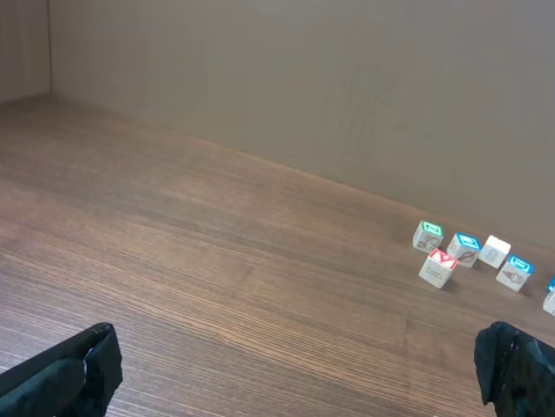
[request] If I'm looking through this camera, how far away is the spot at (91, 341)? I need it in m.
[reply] 0.086 m.
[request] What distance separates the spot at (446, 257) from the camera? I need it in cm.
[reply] 43.1 cm.
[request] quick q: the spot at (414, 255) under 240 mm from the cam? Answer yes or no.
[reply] No.
